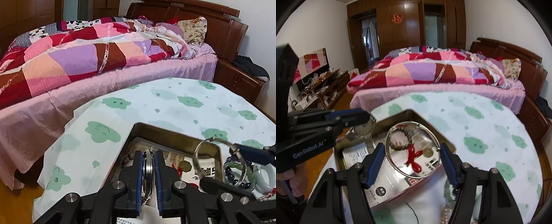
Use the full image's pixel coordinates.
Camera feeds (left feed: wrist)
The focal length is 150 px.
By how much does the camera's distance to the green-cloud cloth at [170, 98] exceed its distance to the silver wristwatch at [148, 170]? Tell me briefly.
Approximately 27.4 centimeters.
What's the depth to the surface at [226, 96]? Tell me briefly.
Looks like 41.7 centimeters.
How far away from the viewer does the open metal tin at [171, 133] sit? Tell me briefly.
Maybe 23.6 centimeters.
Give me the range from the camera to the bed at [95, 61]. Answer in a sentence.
I'd say 74.1 centimeters.
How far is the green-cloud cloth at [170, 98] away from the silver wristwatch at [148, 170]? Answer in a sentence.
They're about 29.4 centimeters apart.
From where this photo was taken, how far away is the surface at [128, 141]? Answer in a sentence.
Its depth is about 23.2 centimeters.
